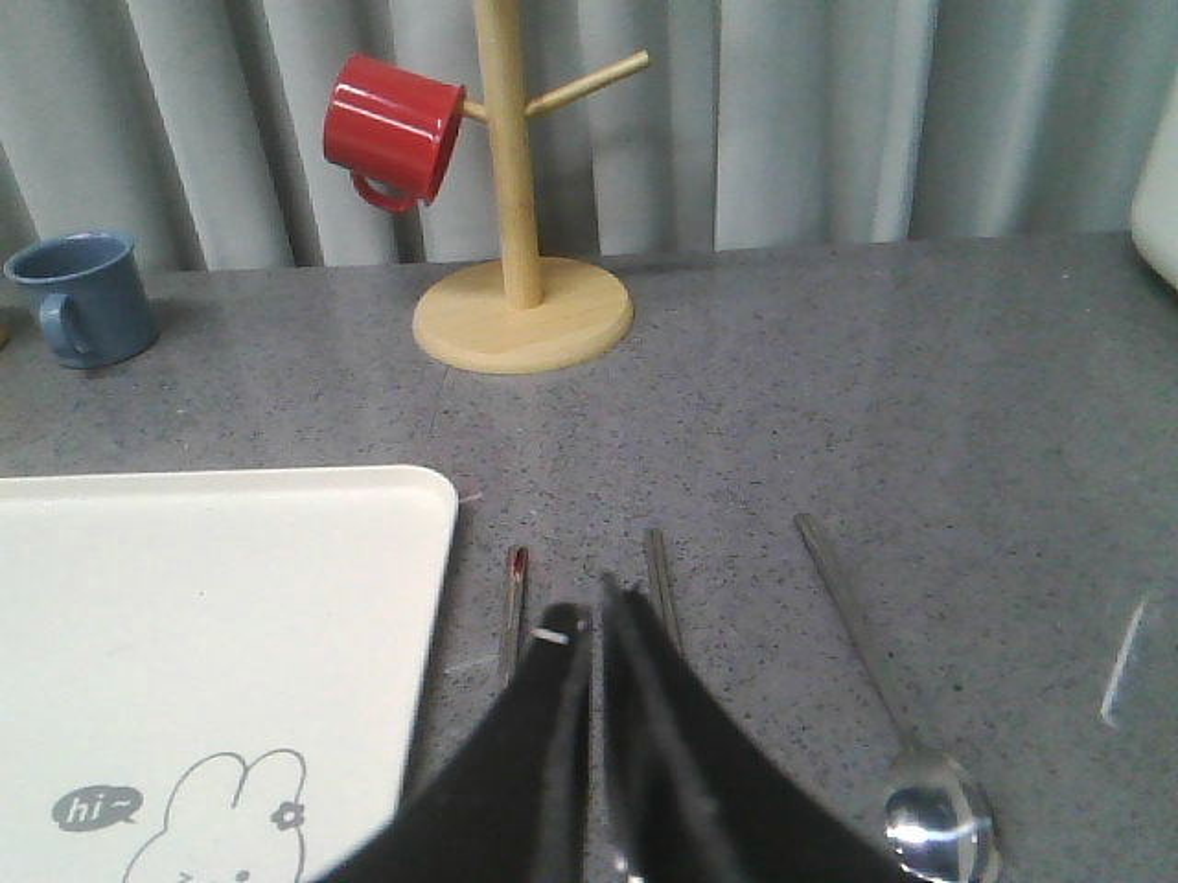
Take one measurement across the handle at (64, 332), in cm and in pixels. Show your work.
Real size ≈ 4.1 cm
Edge pixels: (48, 294), (74, 356)
Apparent size = √((74 − 48)² + (356 − 294)²) = 67 px
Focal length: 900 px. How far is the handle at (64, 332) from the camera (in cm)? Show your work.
Depth = focal length × real size ÷ apparent size = 900 × 4.1 ÷ 67 = 55.1 cm
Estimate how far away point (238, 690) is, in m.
0.37
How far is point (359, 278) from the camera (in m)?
0.69
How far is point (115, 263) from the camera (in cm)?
57.6
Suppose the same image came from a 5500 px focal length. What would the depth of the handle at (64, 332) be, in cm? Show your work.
Depth = focal length × real size ÷ apparent size = 5500 × 4.1 ÷ 67 = 336.6 cm
